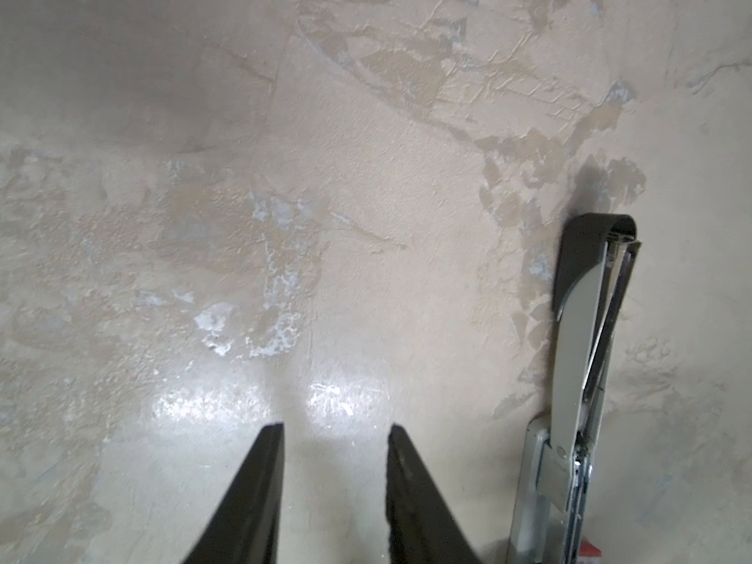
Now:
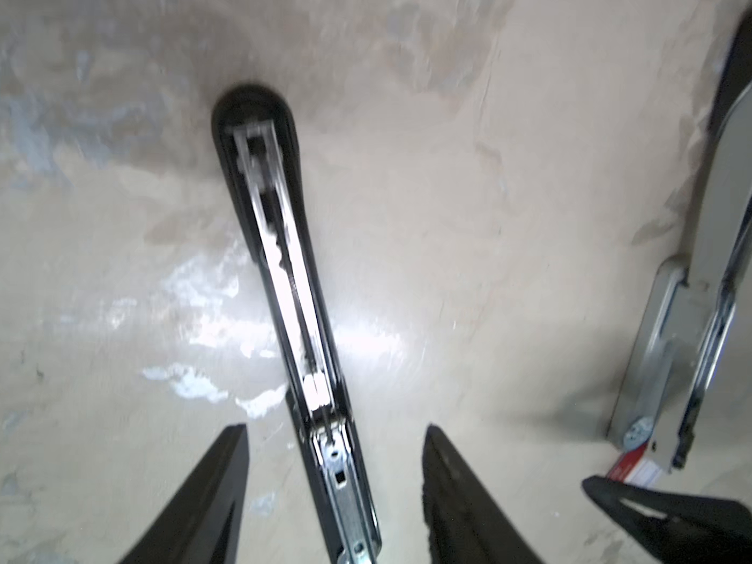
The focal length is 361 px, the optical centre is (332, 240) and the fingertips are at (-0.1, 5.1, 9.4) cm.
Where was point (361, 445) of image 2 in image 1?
out of view
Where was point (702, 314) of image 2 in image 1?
[564, 476]
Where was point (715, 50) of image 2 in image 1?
[530, 259]
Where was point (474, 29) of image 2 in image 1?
[287, 304]
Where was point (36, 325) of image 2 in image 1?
out of view
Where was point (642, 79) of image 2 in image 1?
[464, 297]
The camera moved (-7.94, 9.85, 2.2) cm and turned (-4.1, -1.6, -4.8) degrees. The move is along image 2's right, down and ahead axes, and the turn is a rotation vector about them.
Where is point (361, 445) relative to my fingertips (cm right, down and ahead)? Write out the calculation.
Same point in image 1: out of view, so can't triangulate
Depth by eye ~ 21.6 cm
Right of the camera ~ 1.8 cm
Down from the camera ~ 11.5 cm
Offset = (right, down, depth) - fingertips = (1.8, 11.5, 21.6) - (-0.1, 5.1, 9.4) = (1.9, 6.4, 12.2) cm
Is that point where the fingertips would close? no
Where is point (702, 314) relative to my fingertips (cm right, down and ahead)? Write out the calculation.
Same point in image 1: (564, 476)
Lens distortion: small
With the camera's turn undone = (564, 476) rotated by (4.1, 1.6, 4.8) degrees = (549, 462)
Disparity in x = 549 - 702 = -153 px
Pixels from centre = 549 - 332 = 217 px
Depth = (focal length * move right - pixels from centre * move ahead) / disparity = (361 * (-7.94) - 217 * 2.2) / (-153) = (-2866.34 - 477.4) / (-153) = -3343.74 / (-153) = 21.9 cm
Right of the camera ~ 22.6 cm
Down from the camera ~ 4.2 cm
Offset = (right, down, depth) - fingertips = (22.6, 4.2, 21.9) - (-0.1, 5.1, 9.4) = (22.7, -0.9, 12.5) cm
Is that point where the fingertips would close? no
